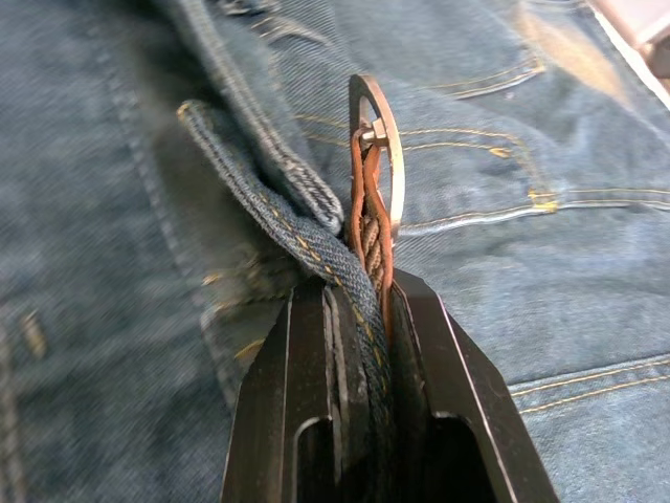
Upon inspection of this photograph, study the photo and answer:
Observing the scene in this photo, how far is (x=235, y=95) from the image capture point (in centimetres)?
10.9

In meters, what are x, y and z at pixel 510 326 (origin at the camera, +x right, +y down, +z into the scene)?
(0.059, 0.026, 0.138)

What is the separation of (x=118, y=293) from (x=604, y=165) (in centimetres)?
25.6

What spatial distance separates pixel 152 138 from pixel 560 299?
0.154 meters

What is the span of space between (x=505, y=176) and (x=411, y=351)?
0.444 feet

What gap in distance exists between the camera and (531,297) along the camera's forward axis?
15.0 cm

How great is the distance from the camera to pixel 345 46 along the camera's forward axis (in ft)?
0.599

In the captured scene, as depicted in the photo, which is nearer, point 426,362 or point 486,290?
point 426,362

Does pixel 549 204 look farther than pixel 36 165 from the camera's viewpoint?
Yes

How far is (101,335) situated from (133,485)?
32mm

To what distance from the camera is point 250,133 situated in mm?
103

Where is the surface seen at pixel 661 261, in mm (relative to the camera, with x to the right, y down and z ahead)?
(170, 7, 211)

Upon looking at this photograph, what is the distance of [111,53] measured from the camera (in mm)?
124

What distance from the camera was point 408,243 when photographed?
0.442 ft

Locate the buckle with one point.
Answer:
[379,157]

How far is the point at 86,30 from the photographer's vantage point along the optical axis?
124mm

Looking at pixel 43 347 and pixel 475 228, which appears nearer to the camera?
pixel 43 347

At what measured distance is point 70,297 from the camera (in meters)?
0.092
